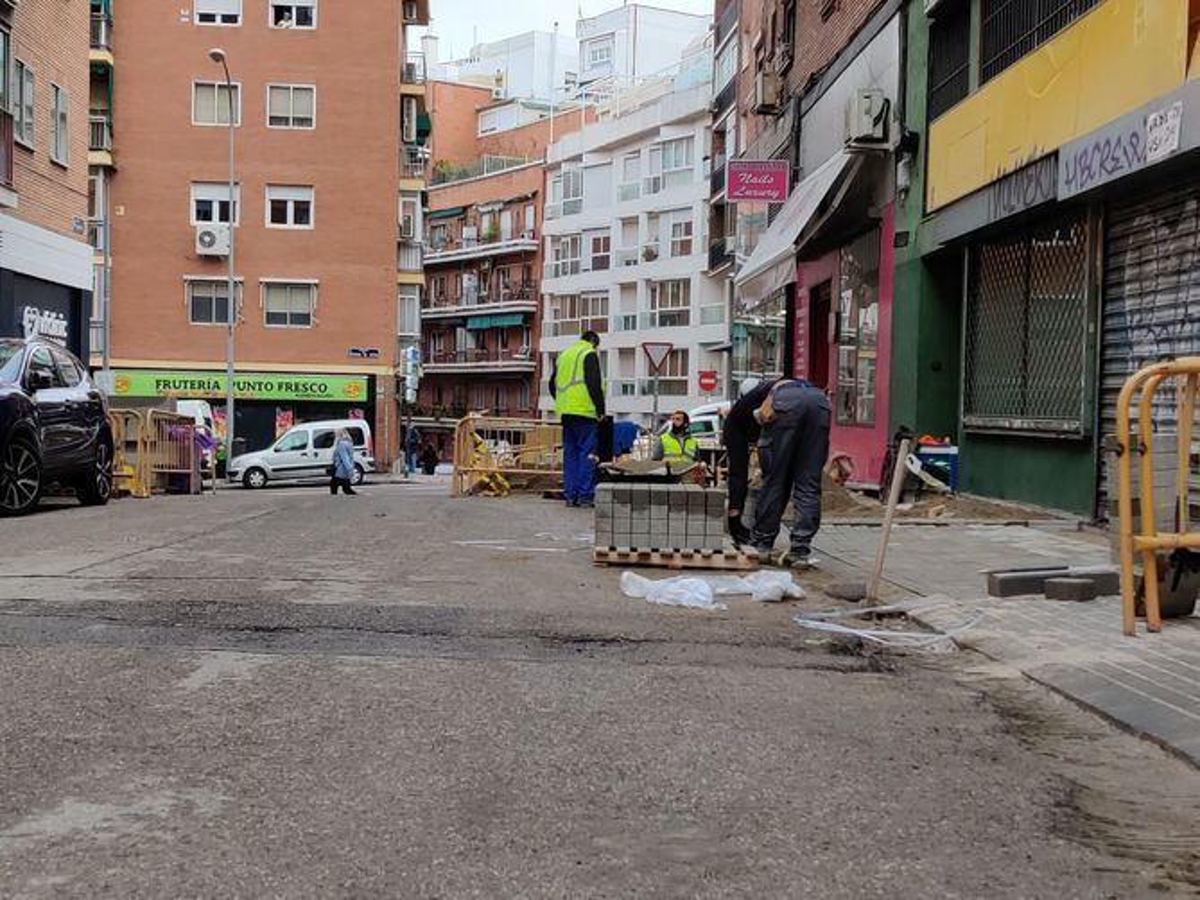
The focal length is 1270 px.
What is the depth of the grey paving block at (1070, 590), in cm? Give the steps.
Endpoints: (1043, 587), (1096, 591)
True size ≈ 31.4 cm
Size in the image = √((1096 − 1043)² + (591 − 587)²) = 53 px
Depth = focal length × true size ÷ size in the image = 1270 × 31.4 ÷ 53 = 752.4 cm
